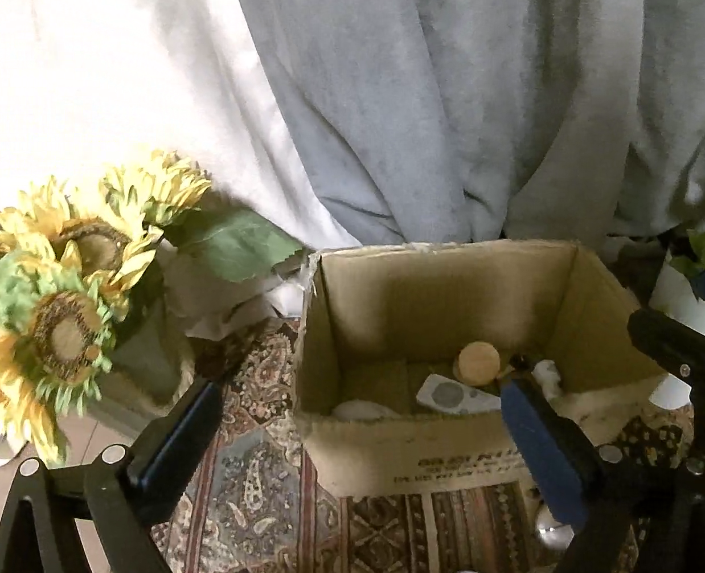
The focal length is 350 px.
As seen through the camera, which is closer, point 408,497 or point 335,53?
point 335,53

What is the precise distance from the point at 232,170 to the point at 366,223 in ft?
0.548

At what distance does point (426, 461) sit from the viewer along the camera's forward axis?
0.630 ft

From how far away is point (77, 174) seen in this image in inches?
9.99

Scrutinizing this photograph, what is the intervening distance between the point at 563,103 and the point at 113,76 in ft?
1.207

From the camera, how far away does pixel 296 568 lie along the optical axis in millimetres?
207

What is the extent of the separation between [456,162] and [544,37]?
0.454 feet

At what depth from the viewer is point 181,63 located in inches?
8.05

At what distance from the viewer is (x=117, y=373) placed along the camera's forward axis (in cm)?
19.5

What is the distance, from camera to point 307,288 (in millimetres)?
237

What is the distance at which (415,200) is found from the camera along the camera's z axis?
28.5cm

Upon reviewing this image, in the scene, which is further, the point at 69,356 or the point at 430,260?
the point at 430,260

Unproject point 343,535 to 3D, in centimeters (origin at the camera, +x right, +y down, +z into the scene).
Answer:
(-0.9, 20.0, 22.9)

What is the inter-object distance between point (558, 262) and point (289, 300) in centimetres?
28.9

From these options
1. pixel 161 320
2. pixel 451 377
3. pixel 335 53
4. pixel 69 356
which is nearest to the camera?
pixel 69 356

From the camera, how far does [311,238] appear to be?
34.6 cm

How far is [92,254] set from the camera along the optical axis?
7.09 inches

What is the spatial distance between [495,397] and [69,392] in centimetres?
32.1

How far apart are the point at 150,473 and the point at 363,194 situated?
1.075 feet

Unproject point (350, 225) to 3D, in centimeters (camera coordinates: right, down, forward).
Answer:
(-0.2, -6.9, 39.5)

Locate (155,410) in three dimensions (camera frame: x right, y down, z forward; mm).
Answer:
(-157, 99, 234)

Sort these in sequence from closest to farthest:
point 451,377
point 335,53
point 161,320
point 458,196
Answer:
point 335,53
point 161,320
point 458,196
point 451,377

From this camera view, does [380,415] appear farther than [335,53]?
Yes
